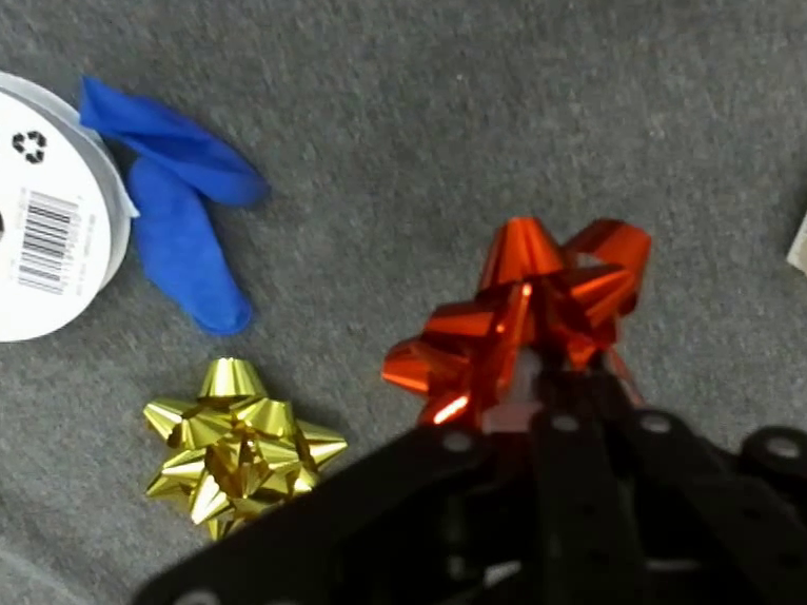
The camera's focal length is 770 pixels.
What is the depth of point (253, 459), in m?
0.263
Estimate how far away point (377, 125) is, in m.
0.239
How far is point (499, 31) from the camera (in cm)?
22.8
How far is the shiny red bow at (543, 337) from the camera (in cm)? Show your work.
Physical size ~ 3.0 cm
Opposite edges: (480, 280), (580, 371)
Size in pixels = sqrt((580 - 480)**2 + (371 - 280)**2) = 135 px
Distance from the camera = focal length * physical size / size in pixels = 770 * 3.0 / 135 = 17.1 cm
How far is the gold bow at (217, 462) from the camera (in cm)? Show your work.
Physical size ~ 4.8 cm
Opposite edges: (185, 504), (270, 397)
Size in pixels = sqrt((270 - 185)**2 + (504 - 397)**2) = 137 px
Distance from the camera = focal length * physical size / size in pixels = 770 * 4.8 / 137 = 27.0 cm
